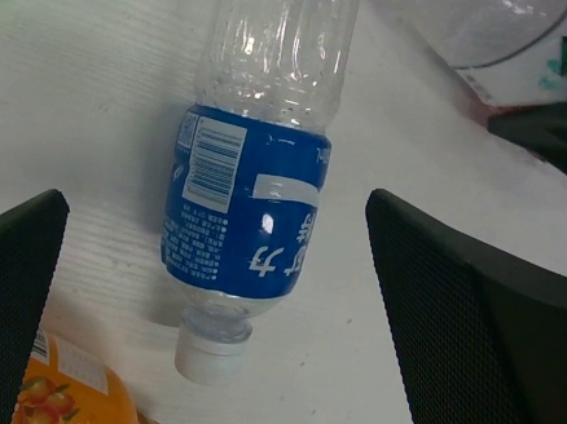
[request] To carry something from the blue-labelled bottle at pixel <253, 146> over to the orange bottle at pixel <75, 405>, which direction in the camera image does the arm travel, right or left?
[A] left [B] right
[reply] A
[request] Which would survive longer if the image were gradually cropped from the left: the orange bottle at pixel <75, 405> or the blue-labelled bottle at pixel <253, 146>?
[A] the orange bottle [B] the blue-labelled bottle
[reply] B
